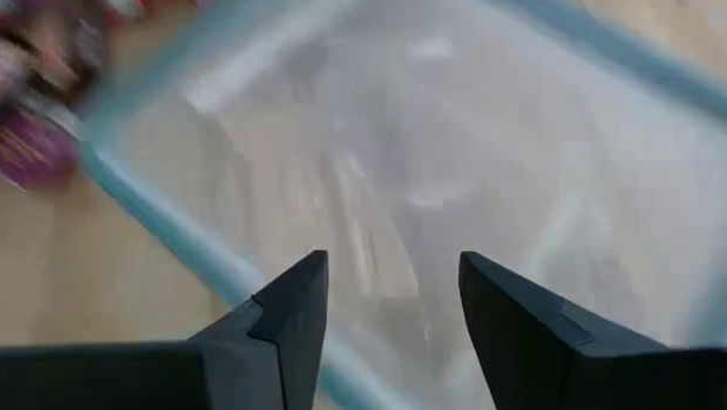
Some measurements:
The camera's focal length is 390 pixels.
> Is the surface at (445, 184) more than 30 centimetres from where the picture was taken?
Nope
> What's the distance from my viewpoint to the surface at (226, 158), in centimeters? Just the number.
22.3
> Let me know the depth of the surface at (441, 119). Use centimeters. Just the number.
22.9
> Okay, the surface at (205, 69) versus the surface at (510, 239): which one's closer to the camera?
surface at (510, 239)
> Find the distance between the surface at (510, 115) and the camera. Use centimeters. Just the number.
22.8
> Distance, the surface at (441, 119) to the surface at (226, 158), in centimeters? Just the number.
12.8
